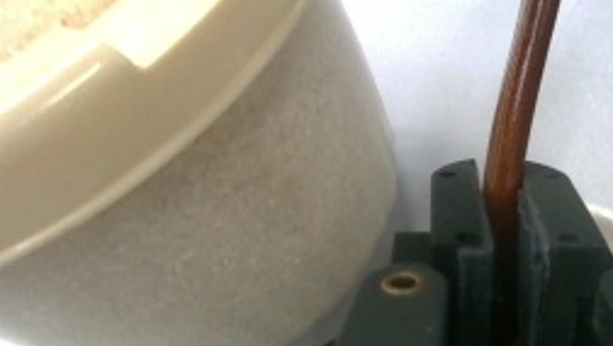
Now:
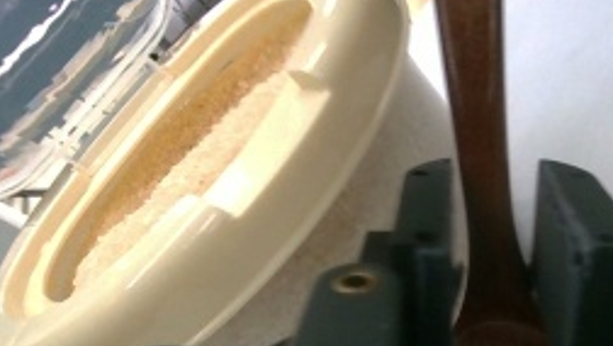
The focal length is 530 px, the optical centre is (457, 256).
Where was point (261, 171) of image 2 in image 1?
[170, 19]
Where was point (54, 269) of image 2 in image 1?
out of view
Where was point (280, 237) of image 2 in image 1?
[193, 105]
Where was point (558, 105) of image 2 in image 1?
[431, 39]
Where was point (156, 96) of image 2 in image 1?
out of view
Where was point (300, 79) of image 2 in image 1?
out of view
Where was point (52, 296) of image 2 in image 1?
out of view
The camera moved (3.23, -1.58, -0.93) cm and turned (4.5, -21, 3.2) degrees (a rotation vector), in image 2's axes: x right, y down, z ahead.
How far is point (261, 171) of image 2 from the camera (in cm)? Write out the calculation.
Same point in image 1: (170, 19)
Lens distortion: small
With the camera's turn undone = (170, 19) rotated by (-4.5, 21, -3.2) degrees = (383, 100)
Parallax in x = 383 - 261 = 122 px
Pixels from centre = 383 - 457 = -74 px
Depth = (focal length · move right - pixels from centre · move ahead) / parallax = (530 · 3.23 - (-74) · (-0.93)) / 122 = (1711.9 - 68.82) / 122 = 1643.08 / 122 = 13.5 cm
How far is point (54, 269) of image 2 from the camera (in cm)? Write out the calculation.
Same point in image 1: out of view, so can't triangulate
Depth ≈ 20.1 cm
